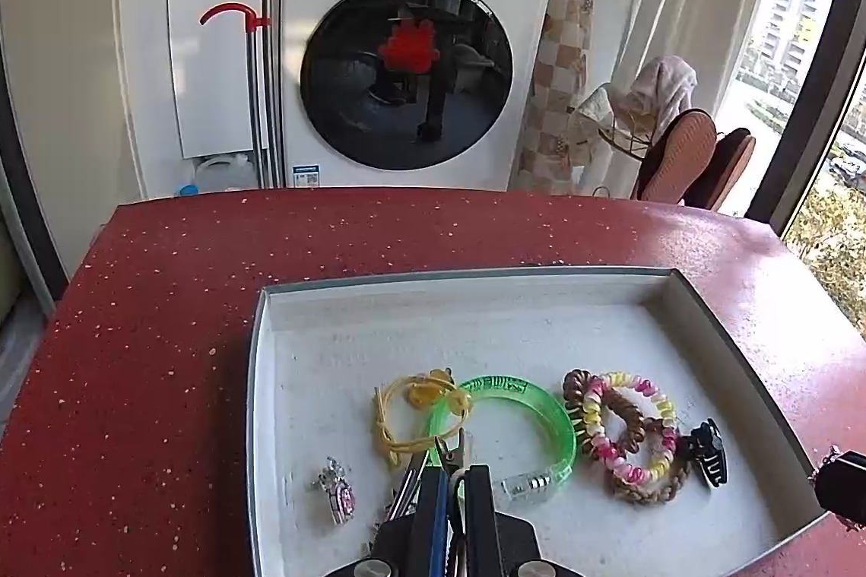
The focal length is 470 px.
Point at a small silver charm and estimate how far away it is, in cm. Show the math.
Position in the image: (331, 479)
Edges: (324, 466), (351, 517)
Size in the image = sqrt((351 - 324)^2 + (517 - 466)^2) = 58 px
Actual size: about 2.6 cm
Depth = focal length * actual size / size in the image = 470 * 2.6 / 58 = 21.1 cm
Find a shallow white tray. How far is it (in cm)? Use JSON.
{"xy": [328, 342], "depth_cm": 27.0}
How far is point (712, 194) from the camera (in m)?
0.804
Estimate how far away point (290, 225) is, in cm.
35.4
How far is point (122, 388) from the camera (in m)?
0.231
